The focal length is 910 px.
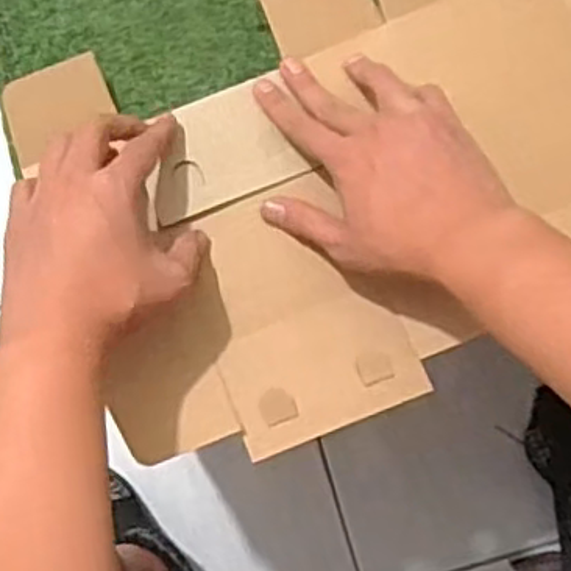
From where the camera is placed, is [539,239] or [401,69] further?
[401,69]

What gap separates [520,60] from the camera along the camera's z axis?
2.063 ft

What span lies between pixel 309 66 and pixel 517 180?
0.159m

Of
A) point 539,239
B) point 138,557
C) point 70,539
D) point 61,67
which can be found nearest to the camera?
point 70,539

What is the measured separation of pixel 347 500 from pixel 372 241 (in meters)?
0.543

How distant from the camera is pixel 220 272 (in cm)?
60.0

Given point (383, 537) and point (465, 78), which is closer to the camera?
point (465, 78)

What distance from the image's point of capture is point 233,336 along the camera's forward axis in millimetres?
595

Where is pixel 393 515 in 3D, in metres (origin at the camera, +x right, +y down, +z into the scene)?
(0.113, 0.242, 1.006)

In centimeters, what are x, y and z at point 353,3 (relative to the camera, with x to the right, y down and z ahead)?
(4.7, -19.3, 61.5)

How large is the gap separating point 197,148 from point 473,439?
52.3 centimetres

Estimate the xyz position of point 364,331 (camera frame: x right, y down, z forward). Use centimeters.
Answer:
(5.0, 2.9, 59.3)

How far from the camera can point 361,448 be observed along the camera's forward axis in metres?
1.016

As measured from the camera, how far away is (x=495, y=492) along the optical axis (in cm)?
98.3

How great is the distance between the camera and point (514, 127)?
0.625 m

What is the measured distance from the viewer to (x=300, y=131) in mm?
591

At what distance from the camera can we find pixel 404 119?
546 millimetres

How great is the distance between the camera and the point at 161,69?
617 mm

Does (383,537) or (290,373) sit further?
(383,537)

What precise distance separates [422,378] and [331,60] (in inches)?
8.71

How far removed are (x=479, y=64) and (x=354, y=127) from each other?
0.124 metres

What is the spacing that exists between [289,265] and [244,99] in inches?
4.66

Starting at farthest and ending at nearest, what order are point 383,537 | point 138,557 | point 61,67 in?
1. point 383,537
2. point 138,557
3. point 61,67
